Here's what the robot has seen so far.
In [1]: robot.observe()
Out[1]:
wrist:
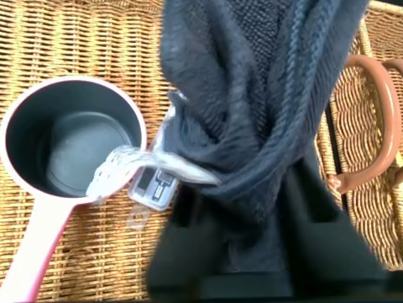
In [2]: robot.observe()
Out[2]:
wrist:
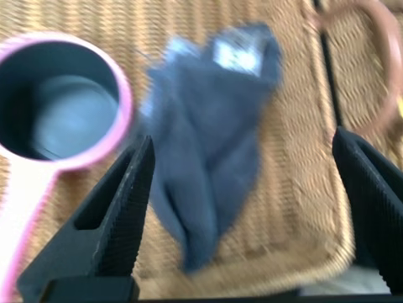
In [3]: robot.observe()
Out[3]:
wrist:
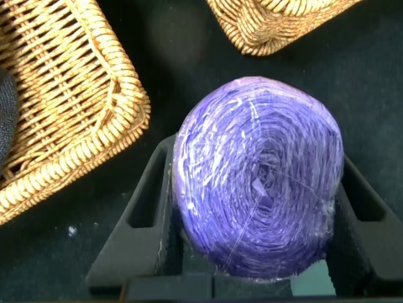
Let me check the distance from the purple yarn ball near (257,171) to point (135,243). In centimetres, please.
About 3.8 centimeters.

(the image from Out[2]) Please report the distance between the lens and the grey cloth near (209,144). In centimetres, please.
About 18.1 centimeters.

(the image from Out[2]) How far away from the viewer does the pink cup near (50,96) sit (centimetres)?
About 22.9 centimeters.

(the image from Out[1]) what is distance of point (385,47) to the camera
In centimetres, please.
About 35.1 centimeters.

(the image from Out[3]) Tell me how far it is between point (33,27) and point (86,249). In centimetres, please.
About 14.5 centimeters.

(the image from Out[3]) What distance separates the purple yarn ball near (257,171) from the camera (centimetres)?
About 7.3 centimeters.

